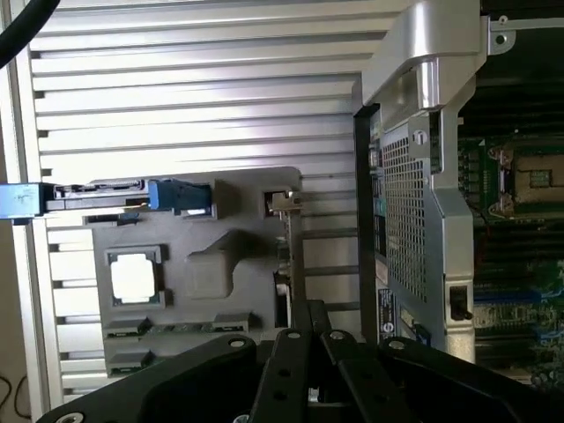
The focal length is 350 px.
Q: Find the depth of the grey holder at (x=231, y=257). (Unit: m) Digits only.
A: 0.245
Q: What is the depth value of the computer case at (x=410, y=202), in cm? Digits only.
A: 24.3
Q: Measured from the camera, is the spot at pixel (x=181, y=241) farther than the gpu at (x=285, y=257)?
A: yes
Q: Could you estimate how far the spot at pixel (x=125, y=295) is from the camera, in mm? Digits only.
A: 347
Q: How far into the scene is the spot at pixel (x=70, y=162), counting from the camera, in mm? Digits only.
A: 366
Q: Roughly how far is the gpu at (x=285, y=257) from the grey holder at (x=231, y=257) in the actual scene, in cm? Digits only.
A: 6.0
